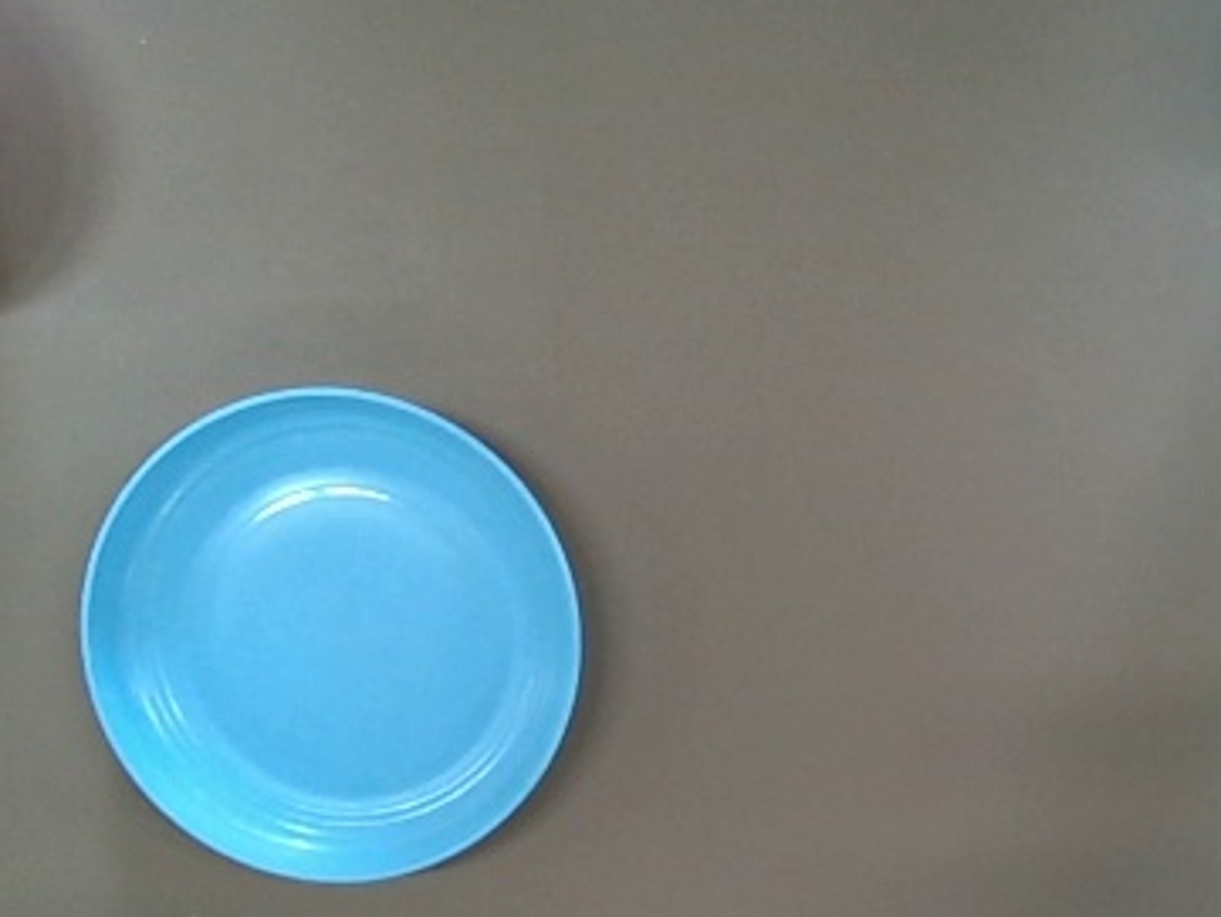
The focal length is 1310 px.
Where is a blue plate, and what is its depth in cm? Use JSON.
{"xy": [333, 634], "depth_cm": 53.5}
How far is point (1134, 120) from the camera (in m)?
0.516
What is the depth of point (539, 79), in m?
0.513
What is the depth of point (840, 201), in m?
0.519
